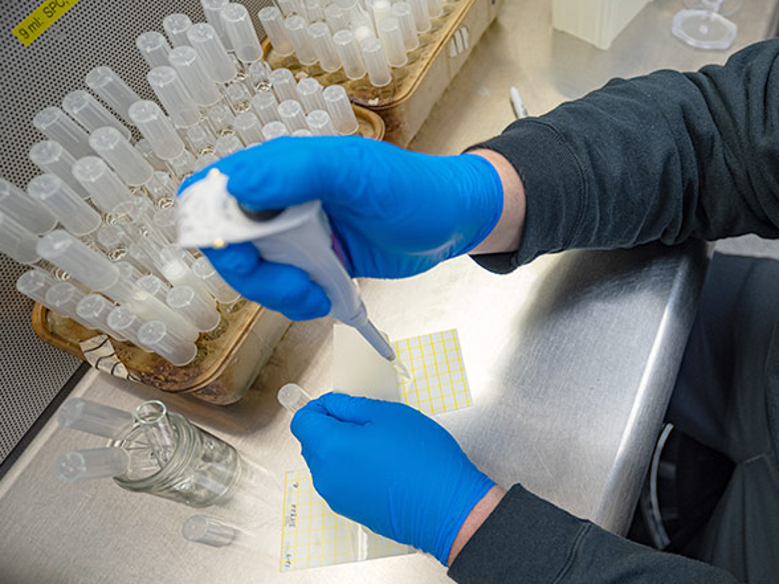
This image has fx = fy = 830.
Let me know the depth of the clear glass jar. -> 50.0 centimetres.
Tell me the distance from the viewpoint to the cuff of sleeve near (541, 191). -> 52.2 centimetres.
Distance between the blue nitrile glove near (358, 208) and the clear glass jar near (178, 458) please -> 19.1 centimetres.
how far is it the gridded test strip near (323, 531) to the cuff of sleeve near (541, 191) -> 25.9 centimetres.
